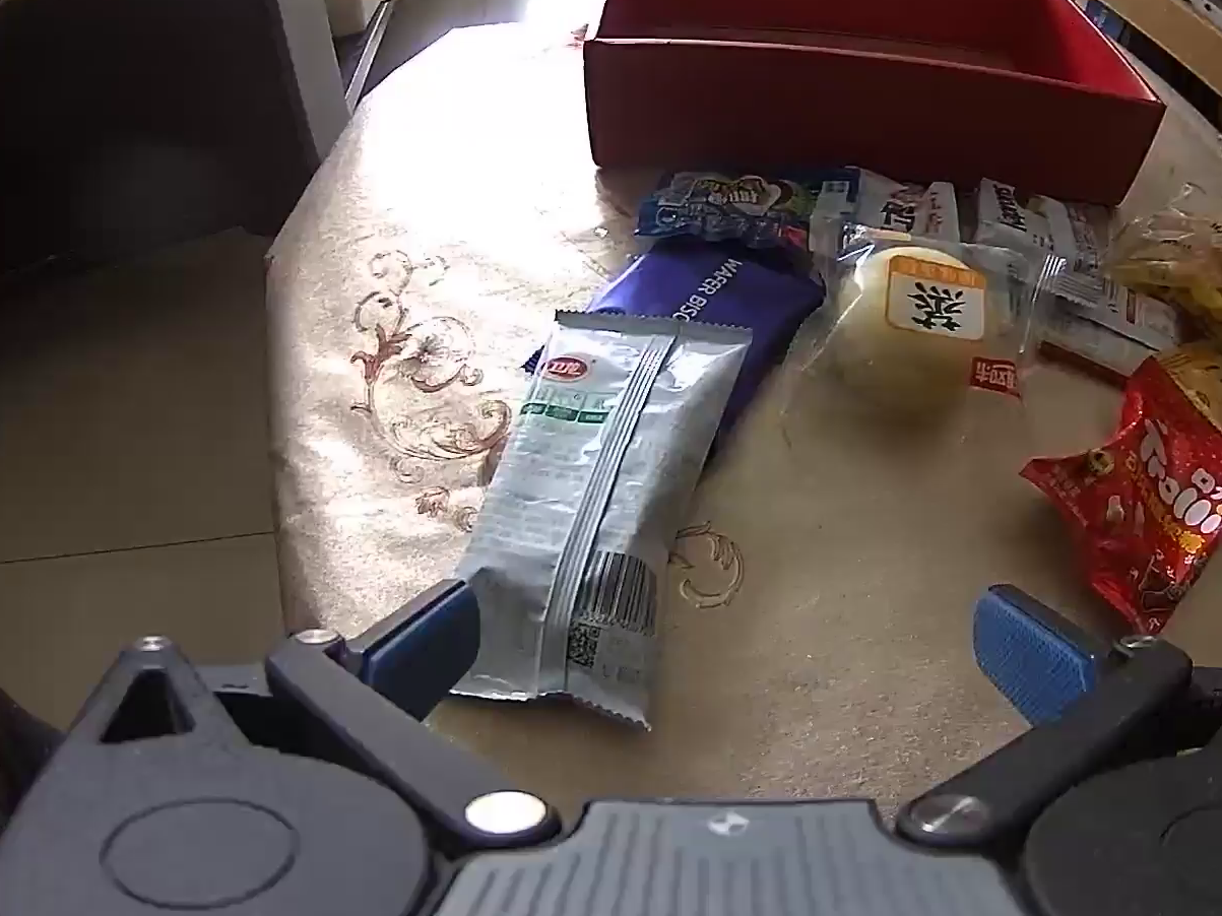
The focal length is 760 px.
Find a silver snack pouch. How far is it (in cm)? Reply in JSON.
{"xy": [604, 453], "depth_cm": 22.2}
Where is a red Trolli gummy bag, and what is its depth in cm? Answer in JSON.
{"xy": [1152, 504], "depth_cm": 23.5}
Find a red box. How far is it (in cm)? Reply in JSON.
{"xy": [728, 50], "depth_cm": 29.6}
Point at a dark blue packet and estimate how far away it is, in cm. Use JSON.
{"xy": [683, 278], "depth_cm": 28.5}
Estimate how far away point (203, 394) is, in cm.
55.8
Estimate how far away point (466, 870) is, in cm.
5.1
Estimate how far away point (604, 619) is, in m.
0.195
